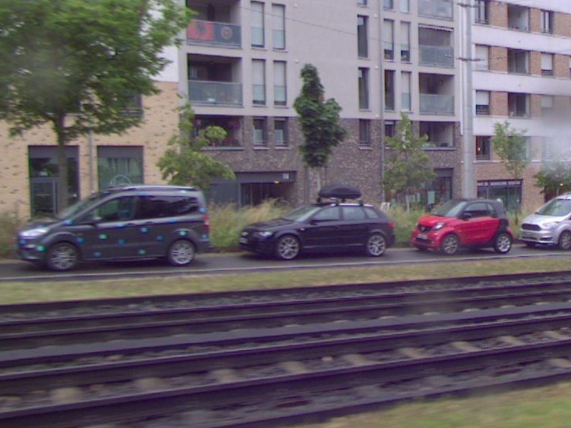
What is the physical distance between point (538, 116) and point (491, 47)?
636 cm

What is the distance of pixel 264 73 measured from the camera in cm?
4117

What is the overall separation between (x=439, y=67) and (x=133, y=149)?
19836 mm

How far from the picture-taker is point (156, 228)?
17906 mm

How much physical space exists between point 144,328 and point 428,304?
373 cm

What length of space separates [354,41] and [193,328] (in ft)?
121

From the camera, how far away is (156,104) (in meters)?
38.3

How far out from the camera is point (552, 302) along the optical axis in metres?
9.83

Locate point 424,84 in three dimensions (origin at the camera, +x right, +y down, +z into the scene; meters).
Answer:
(9.15, -8.22, 49.49)

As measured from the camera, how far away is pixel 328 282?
40.3ft

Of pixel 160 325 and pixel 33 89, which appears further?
pixel 33 89

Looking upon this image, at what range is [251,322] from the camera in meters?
9.20

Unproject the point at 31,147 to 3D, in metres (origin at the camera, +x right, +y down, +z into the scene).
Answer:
(-10.82, -2.82, 35.94)

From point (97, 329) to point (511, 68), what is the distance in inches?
1884

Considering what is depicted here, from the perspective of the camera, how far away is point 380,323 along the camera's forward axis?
8.66 metres

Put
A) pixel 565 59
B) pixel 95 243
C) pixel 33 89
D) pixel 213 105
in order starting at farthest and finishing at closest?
pixel 565 59 > pixel 213 105 > pixel 33 89 > pixel 95 243

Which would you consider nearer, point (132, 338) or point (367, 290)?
point (132, 338)

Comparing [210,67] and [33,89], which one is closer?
[33,89]

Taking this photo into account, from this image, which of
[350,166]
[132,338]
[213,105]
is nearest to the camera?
[132,338]

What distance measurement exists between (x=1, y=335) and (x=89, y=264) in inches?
334

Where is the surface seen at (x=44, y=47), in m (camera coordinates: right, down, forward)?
(-5.44, -3.72, 18.92)

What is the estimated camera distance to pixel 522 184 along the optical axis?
51404 millimetres

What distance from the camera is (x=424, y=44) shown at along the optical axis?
154 feet
